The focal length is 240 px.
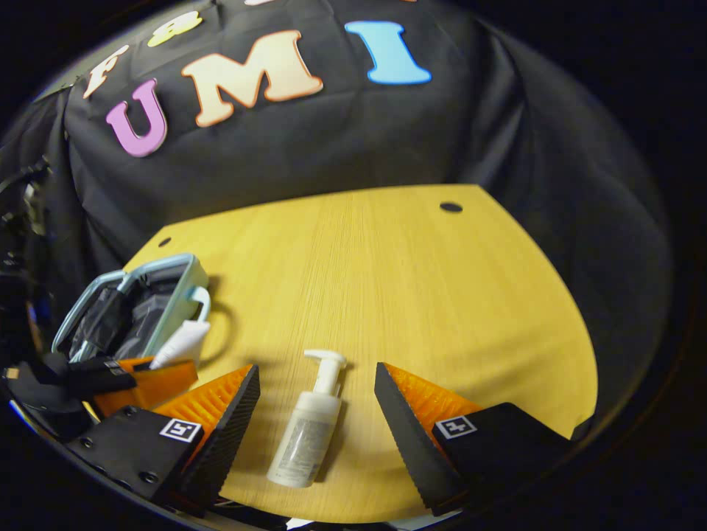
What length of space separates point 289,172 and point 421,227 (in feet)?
1.350

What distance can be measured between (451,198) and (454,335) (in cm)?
42.8

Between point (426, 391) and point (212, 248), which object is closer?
point (426, 391)

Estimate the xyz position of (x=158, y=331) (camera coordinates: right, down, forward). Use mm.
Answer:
(-277, 109, 243)

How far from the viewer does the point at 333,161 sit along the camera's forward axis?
596 millimetres

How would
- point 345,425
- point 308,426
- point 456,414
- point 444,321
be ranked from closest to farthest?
point 456,414
point 308,426
point 345,425
point 444,321

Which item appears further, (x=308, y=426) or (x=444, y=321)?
(x=444, y=321)

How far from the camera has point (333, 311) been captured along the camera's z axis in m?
0.330

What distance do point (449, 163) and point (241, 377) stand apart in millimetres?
729

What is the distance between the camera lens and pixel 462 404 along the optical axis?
91 mm

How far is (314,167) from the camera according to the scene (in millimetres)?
607

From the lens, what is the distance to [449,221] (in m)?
0.468

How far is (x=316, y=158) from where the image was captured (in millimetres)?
590

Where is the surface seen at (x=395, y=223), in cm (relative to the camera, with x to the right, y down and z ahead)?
(9.0, -9.9, 48.9)

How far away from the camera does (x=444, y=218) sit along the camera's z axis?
1.573 feet

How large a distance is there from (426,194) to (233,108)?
1.961ft

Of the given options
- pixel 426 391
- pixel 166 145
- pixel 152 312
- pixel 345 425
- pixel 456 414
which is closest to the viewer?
pixel 456 414

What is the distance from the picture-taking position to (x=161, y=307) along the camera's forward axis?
353 mm

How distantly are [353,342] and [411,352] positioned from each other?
0.074 meters

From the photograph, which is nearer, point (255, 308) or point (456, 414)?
point (456, 414)

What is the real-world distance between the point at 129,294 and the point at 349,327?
500 mm

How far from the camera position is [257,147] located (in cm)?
55.0

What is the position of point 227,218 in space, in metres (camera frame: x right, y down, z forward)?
(-0.392, -0.173, 0.657)
